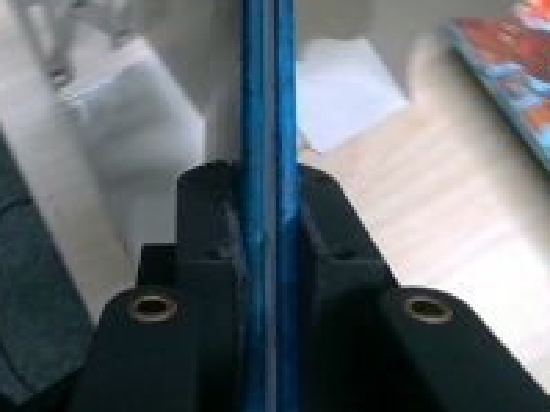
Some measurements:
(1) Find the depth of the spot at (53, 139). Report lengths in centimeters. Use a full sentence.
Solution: The camera sees the spot at (53, 139) at a depth of 38.7cm.
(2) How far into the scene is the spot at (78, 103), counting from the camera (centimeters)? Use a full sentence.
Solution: The spot at (78, 103) sits 39.5cm from the camera.
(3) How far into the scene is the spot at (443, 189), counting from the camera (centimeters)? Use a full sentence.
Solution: In camera coordinates, the spot at (443, 189) has a depth of 44.0cm.
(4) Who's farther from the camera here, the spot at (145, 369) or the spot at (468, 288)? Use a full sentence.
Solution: Between the spot at (468, 288) and the spot at (145, 369), the one that lies farther from the camera is the spot at (468, 288).
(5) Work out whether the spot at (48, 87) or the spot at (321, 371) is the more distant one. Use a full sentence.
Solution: Between the spot at (321, 371) and the spot at (48, 87), the one that lies farther from the camera is the spot at (48, 87).
